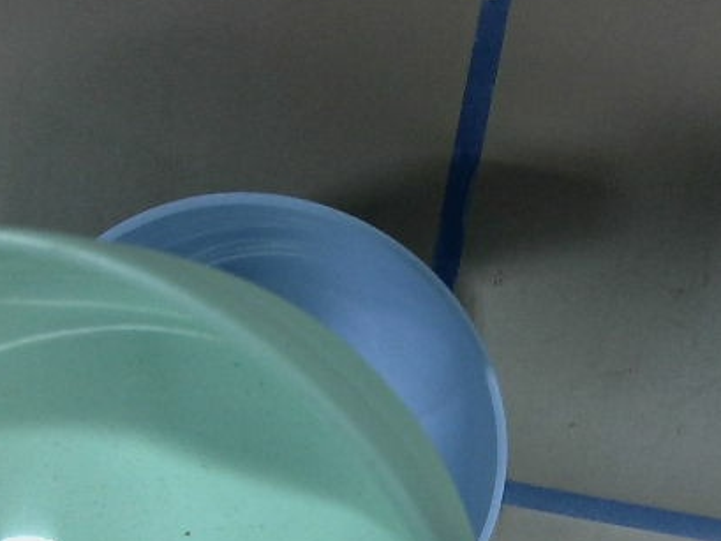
The distance from the camera to pixel (401, 460) is fourteen centimetres.
Pixel (690, 510) sits thirty centimetres from the camera.
Measured from the camera, pixel (605, 104) is twenty-nine centimetres away.
The distance from the camera to pixel (207, 390) is seventeen centimetres.
The camera sees pixel (716, 60) at a depth of twenty-eight centimetres.
